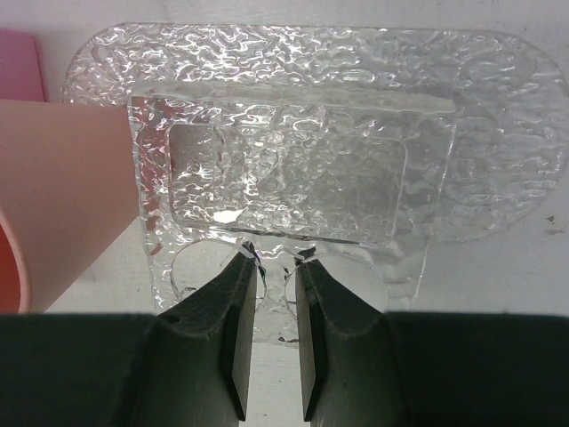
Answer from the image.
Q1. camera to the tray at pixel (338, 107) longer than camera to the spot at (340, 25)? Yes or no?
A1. No

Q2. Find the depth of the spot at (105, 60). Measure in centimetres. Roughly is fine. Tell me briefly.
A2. The spot at (105, 60) appears at a camera distance of 20 cm.

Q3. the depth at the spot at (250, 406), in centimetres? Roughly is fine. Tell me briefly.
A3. The spot at (250, 406) lies at roughly 29 cm from the camera.

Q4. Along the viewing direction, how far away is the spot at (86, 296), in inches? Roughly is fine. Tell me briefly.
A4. In this image, the depth of the spot at (86, 296) is roughly 11 in.

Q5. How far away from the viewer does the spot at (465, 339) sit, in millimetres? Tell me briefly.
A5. The z-distance from the camera to the spot at (465, 339) is 32 mm.

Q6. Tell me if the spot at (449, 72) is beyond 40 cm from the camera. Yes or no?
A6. No

